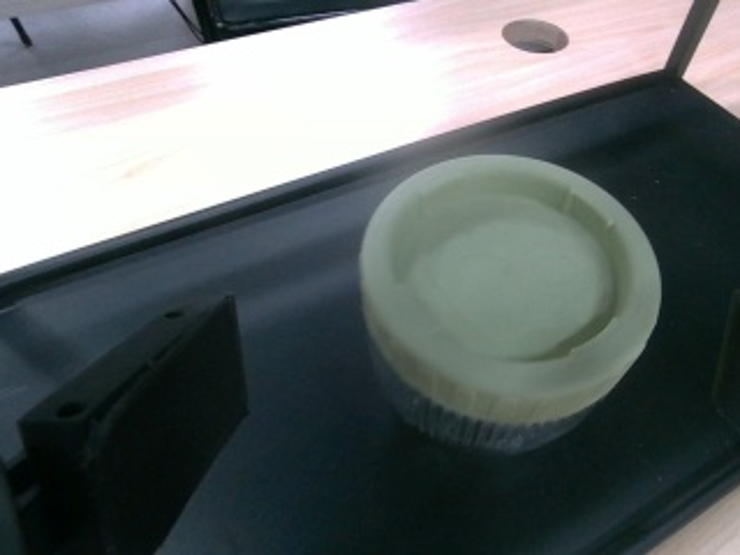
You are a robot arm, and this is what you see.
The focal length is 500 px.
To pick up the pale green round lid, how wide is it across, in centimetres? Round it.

8

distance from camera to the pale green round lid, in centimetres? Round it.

14

